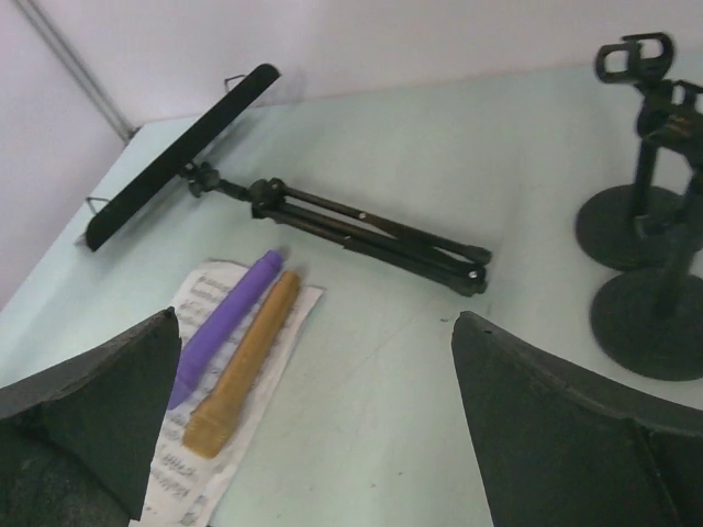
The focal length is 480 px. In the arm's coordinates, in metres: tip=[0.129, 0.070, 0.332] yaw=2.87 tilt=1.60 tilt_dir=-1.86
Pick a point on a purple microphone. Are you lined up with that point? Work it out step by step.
Purple microphone: at (233, 307)
Where the gripper would land, going straight down: below the picture
Gap right in the picture ≈ -0.218 m
Gap up in the picture ≈ 0.253 m
Picture right, in the arm's axes = (cos(yaw), sin(yaw)) = (cos(2.87), sin(2.87)) = (-0.963, 0.268)
Picture up, in the arm's axes = (-sin(yaw), cos(yaw)) = (-0.268, -0.963)
Move = gap right * picture right + gap up * picture up = -0.218 * (-0.963, 0.268) + 0.253 * (-0.268, -0.963) = (0.142, -0.302) m
Target = tip + move = (0.129, 0.070) + (0.142, -0.302) = (0.271, -0.232) m
Length of the move = sqrt(0.142^2 + (-0.302)^2) = 0.334 m
Lined up (within 0.02 m)? 0.334 >= 0.02, so no
